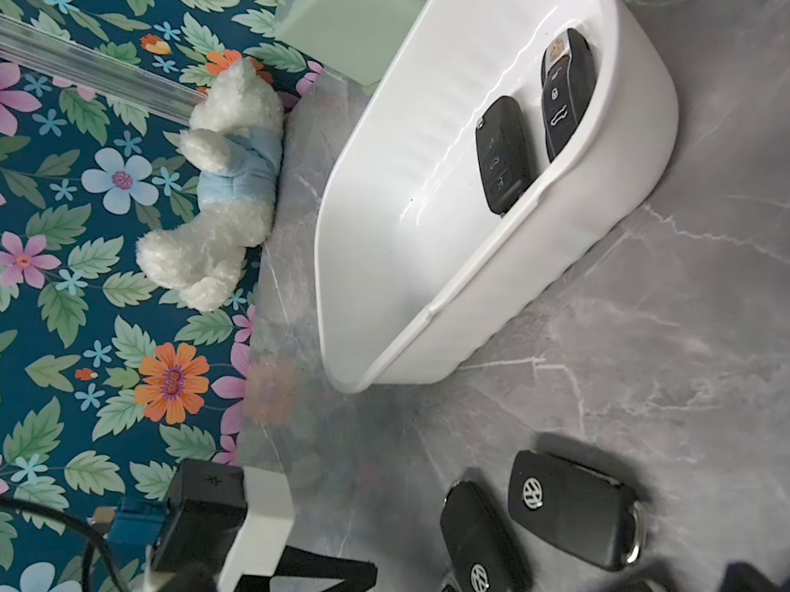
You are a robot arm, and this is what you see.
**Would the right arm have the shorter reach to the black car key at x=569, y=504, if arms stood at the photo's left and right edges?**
yes

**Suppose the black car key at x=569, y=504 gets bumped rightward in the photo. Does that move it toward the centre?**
no

